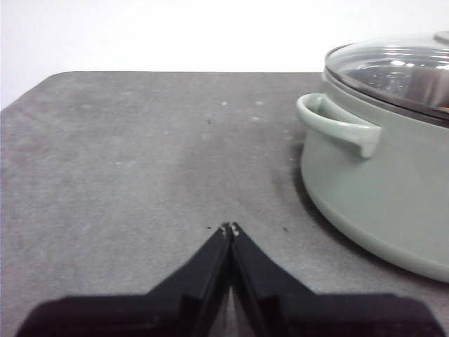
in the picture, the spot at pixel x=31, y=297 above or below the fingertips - below
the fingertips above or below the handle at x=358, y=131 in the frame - below
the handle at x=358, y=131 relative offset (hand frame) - 8.8 cm to the right, 1.9 cm up and 9.8 cm forward
